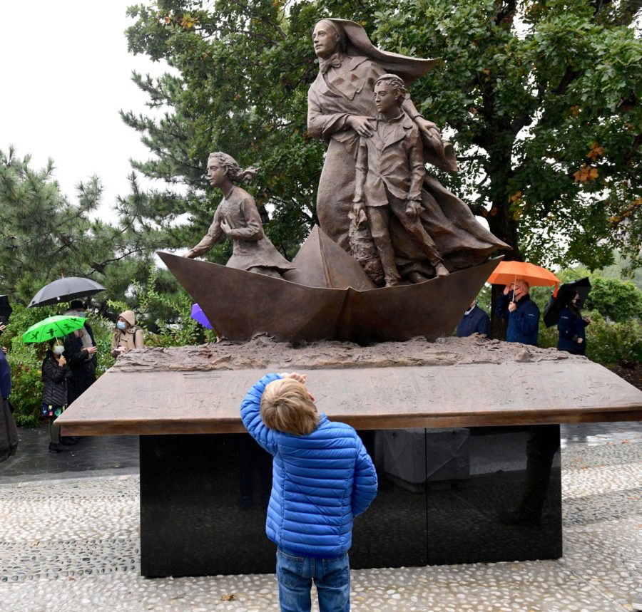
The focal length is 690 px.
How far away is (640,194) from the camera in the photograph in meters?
9.94

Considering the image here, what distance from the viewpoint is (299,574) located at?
2.54 m

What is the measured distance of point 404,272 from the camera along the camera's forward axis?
5215mm

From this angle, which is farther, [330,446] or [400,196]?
[400,196]

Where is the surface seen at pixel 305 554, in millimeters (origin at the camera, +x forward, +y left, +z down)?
(2508, 55, 901)

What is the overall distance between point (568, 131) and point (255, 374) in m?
6.92

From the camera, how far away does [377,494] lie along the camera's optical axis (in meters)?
3.91

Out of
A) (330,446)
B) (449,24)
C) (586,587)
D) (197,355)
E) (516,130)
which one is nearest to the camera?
(330,446)

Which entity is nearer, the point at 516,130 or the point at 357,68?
the point at 357,68

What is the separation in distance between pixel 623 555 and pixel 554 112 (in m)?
6.94

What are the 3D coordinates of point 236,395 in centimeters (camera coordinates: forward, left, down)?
(369, 45, 48)

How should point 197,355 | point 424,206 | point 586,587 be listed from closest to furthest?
point 586,587 → point 197,355 → point 424,206

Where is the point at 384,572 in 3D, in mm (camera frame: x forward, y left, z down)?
(3848, -350, 1481)

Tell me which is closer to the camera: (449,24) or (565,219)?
(449,24)

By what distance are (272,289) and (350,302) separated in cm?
51

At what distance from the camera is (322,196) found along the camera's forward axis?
17.4 ft

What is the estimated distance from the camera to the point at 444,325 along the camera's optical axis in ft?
16.0

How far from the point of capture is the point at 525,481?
402 centimetres

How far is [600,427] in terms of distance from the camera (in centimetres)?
902

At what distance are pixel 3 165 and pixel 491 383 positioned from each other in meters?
12.3

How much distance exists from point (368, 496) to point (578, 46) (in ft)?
23.8

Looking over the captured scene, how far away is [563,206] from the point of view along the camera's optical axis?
1191cm

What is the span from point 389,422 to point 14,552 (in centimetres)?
255
